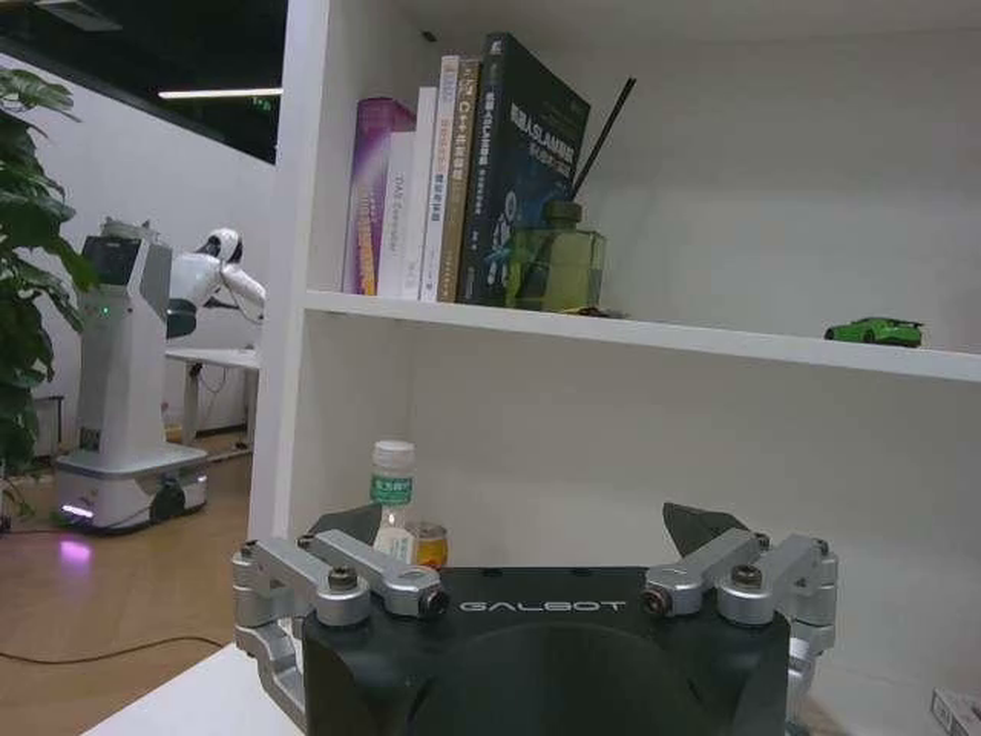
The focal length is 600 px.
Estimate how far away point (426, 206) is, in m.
0.595
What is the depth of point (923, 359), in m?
0.410
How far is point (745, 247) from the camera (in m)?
0.665
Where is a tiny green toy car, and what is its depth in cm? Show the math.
Position in the image: (874, 330)
Endpoints: (829, 326), (923, 334)
Size in pixels = √((923 − 829)² + (334 − 326)²) = 94 px
Actual size ≈ 7.7 cm
Depth = focal length × actual size ÷ size in pixels = 600 × 7.7 ÷ 94 = 49.1 cm
